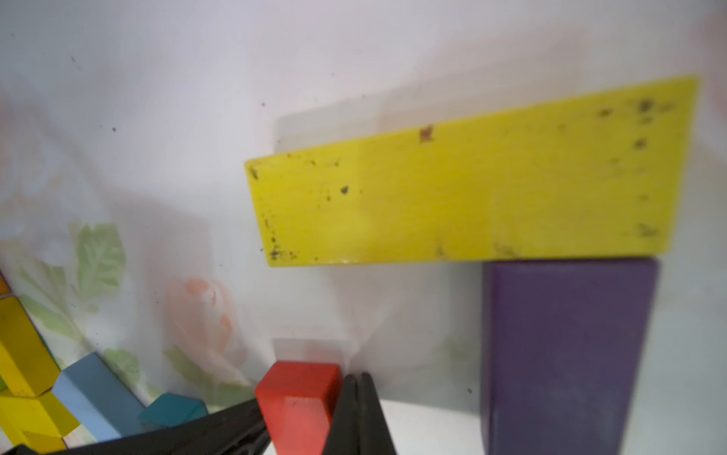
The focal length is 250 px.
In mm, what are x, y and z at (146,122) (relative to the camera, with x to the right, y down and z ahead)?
(-74, -37, 89)

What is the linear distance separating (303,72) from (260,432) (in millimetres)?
130

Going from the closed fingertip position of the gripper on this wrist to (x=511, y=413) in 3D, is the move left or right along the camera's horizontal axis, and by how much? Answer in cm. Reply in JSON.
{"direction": "right", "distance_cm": 3.8}

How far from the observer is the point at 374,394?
0.266 feet

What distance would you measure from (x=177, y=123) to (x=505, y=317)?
11.1cm

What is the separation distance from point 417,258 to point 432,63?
0.043 m

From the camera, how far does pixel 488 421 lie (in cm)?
6.8

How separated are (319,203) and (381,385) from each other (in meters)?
0.068

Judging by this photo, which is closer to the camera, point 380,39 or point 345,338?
point 380,39

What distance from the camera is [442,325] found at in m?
0.079

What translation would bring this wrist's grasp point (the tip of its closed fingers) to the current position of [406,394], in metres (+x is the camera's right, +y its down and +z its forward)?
(0.017, 0.002, -0.005)

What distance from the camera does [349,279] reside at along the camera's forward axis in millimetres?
84

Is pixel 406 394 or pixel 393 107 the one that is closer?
pixel 393 107

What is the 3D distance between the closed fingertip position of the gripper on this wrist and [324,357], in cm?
1.5

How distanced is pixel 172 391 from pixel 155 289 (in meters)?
0.058

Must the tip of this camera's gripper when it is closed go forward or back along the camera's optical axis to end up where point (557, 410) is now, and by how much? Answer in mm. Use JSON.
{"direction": "back", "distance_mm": 35}

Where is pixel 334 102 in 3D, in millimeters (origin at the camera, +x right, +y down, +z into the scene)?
(-6, -33, 69)

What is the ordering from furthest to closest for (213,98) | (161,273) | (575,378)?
(161,273) > (213,98) > (575,378)

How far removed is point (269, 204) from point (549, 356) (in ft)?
0.247

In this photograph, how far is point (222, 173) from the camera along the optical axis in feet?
0.284

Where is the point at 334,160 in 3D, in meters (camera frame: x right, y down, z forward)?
(-0.005, -0.016, 0.059)

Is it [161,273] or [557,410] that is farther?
[161,273]

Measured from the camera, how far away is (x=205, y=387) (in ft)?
0.409

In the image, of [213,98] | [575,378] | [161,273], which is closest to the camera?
[575,378]

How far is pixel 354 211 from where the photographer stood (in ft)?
0.200

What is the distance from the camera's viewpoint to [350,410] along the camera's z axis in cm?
7.5

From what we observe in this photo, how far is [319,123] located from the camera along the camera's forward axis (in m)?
0.072
